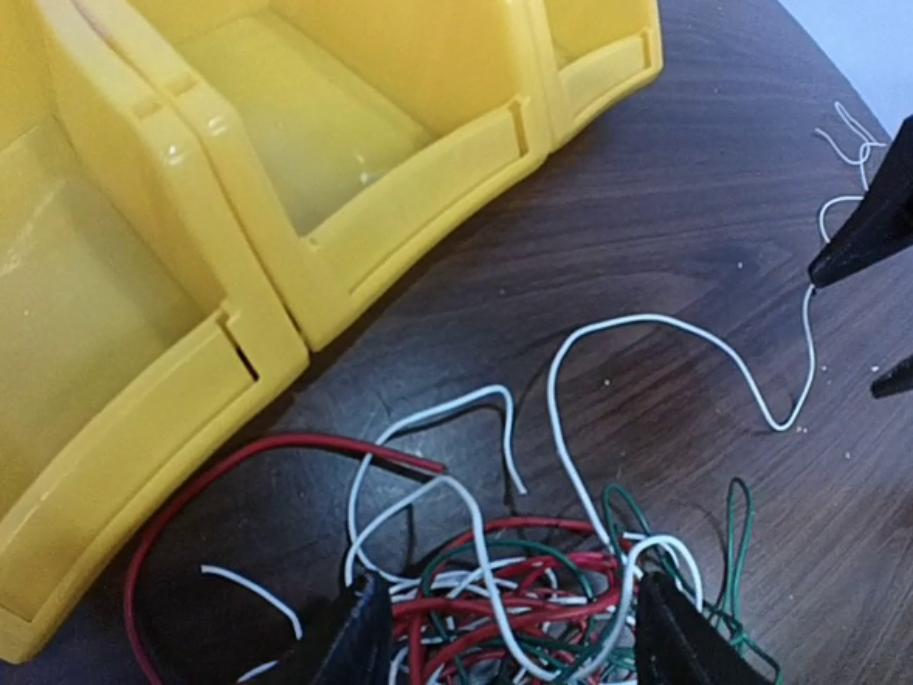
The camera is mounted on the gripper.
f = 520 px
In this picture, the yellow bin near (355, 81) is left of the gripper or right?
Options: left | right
left

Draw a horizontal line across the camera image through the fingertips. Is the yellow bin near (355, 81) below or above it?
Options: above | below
above

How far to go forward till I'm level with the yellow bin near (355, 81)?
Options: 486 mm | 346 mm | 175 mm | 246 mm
175 mm

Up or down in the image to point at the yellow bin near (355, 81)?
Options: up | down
up

